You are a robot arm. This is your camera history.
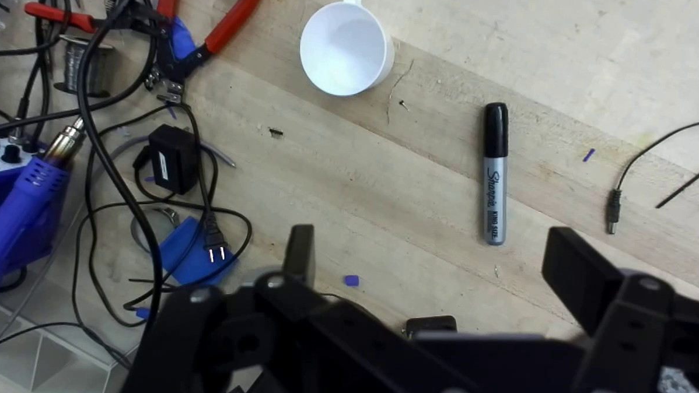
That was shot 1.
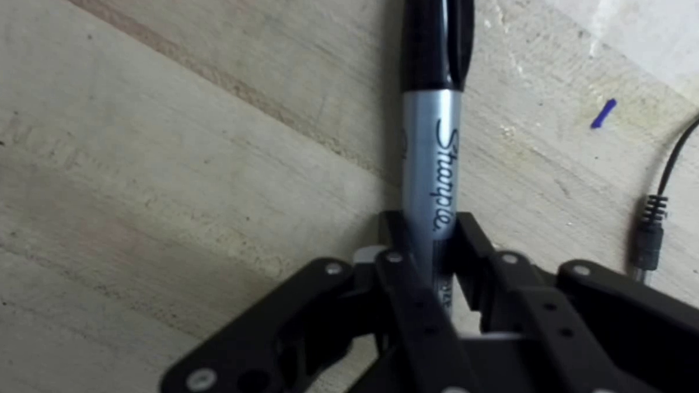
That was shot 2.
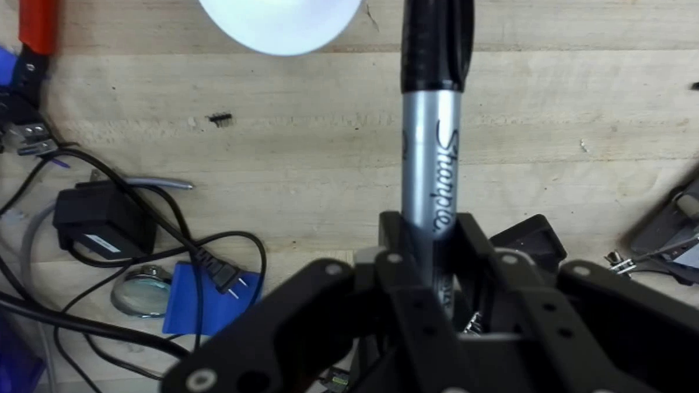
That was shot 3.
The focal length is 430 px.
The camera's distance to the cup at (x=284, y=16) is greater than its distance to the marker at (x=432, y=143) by 5.1 centimeters.
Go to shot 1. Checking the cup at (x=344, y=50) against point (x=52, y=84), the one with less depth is the cup at (x=344, y=50).
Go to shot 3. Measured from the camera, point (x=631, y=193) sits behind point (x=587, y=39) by 8.8 centimeters.
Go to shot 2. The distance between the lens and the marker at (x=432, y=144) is 14.6 centimeters.
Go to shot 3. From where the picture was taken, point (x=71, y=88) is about 28.3 centimeters away.
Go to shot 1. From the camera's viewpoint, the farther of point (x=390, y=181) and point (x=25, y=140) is point (x=25, y=140).
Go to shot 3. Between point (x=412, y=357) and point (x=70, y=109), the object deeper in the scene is point (x=70, y=109).
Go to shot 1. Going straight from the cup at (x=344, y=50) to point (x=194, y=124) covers 21.3 centimeters.
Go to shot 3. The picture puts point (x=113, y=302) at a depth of 40.1 centimeters.
